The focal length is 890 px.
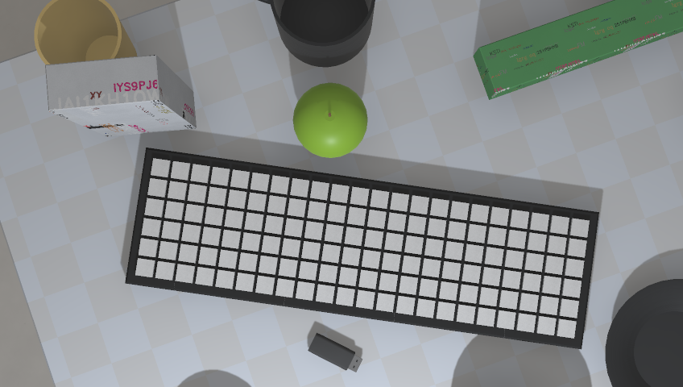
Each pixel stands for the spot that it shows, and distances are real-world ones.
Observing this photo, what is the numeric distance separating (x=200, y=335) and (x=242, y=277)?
0.07 metres

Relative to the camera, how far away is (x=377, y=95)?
856mm

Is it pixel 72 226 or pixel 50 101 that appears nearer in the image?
pixel 50 101

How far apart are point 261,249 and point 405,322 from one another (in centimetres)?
15.2

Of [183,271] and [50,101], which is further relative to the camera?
[183,271]

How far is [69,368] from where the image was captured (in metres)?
0.84

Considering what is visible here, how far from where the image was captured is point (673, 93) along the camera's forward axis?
0.85 meters

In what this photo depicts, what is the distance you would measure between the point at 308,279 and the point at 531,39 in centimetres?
30.3

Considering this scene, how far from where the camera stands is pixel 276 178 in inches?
32.86

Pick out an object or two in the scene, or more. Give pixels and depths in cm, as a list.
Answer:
- keyboard (362, 247): 83.4 cm
- plug (334, 353): 83.4 cm

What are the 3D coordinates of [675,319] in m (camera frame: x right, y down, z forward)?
(0.317, 0.120, 0.840)

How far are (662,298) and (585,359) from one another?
92mm

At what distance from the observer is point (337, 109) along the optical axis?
79.2 centimetres

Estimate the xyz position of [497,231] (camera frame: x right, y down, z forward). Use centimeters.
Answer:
(14.6, 3.6, 83.2)

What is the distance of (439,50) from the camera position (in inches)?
33.77

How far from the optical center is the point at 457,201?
32.80 inches

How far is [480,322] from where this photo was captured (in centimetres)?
82.7
